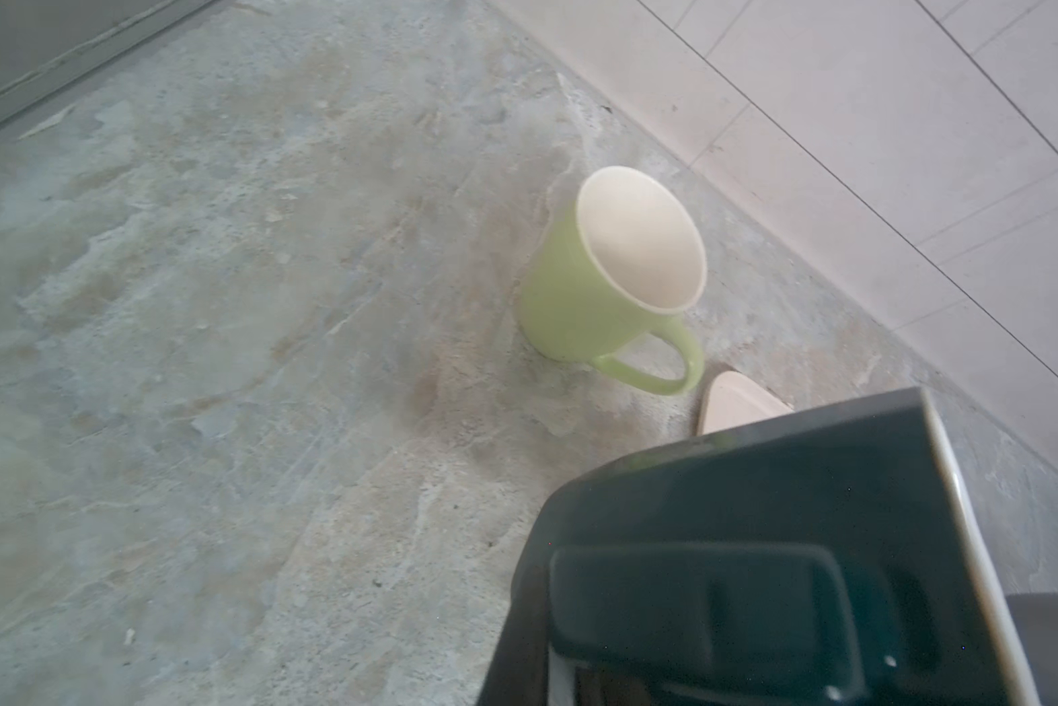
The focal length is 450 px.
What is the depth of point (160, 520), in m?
0.19
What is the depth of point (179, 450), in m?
0.20
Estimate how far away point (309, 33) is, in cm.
30.8
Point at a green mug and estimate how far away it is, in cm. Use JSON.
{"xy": [591, 278], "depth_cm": 22.1}
